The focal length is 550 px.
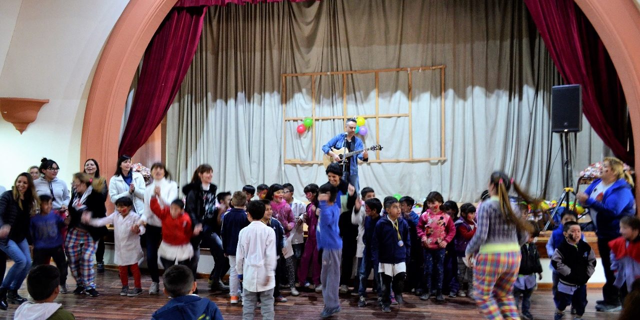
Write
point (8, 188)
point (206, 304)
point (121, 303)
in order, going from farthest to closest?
point (8, 188) > point (121, 303) > point (206, 304)

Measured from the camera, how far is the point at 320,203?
479 cm

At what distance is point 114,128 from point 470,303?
17.4ft

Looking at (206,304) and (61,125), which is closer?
(206,304)

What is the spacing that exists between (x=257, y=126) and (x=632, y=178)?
5630mm

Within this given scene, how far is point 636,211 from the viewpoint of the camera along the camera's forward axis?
610cm

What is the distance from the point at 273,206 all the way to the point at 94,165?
2064 millimetres

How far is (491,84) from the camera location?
28.5ft

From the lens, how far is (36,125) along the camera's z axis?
25.3ft

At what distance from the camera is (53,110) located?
771cm

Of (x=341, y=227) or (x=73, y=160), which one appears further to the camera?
(x=73, y=160)

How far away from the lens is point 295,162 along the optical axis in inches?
364

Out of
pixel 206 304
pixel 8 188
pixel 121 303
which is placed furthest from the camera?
pixel 8 188

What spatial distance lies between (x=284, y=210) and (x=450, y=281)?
1.88 metres

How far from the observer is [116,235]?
5859 mm

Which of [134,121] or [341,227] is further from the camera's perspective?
[134,121]

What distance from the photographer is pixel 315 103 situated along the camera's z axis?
9258mm

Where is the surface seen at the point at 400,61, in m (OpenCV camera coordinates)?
(1.31, -1.61, 8.99)

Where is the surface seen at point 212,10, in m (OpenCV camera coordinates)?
(-1.85, -2.58, 9.55)

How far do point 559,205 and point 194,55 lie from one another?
19.4ft

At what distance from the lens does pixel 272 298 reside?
4270 millimetres

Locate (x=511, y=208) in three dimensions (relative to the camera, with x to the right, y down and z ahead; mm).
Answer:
(1304, 333, 3768)

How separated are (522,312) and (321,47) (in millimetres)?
5668
